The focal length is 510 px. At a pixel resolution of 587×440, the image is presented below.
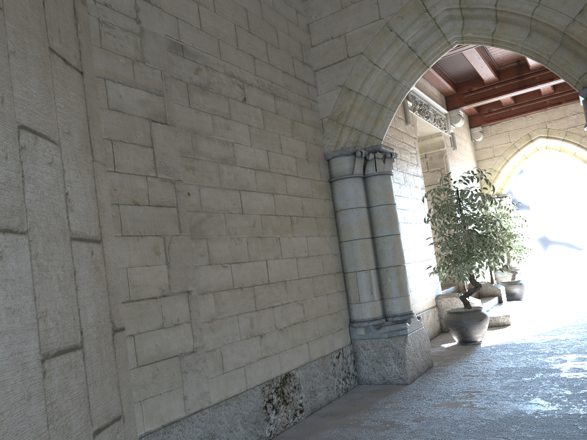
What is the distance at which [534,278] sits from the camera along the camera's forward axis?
1397 cm

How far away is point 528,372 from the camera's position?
341cm

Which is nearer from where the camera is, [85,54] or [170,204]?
[85,54]

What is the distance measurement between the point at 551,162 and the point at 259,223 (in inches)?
346

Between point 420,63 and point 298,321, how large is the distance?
203 centimetres

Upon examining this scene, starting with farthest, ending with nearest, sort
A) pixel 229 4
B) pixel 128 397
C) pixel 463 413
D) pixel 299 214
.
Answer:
pixel 299 214 → pixel 229 4 → pixel 463 413 → pixel 128 397

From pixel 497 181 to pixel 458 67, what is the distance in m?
2.60

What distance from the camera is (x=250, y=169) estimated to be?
299cm

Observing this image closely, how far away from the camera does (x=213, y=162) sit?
2.70m

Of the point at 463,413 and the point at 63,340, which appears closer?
the point at 63,340

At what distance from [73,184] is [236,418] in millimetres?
1396

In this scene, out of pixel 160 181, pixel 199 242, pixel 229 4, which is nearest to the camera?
pixel 160 181

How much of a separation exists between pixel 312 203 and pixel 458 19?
1598 millimetres

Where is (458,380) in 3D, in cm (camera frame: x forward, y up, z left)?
(345, -93, -112)

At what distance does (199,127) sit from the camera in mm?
2647

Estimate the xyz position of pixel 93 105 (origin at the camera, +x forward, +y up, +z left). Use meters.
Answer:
(2.06, 0.56, 0.81)

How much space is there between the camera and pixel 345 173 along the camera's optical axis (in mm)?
3759

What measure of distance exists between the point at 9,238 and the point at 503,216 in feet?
23.9

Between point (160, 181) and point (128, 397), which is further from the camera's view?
point (160, 181)

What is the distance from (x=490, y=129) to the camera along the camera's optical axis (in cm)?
871

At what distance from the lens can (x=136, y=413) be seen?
2.05 metres

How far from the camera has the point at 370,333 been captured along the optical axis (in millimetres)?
3662

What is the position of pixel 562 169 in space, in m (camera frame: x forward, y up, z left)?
(9.81, 1.44, -5.19)
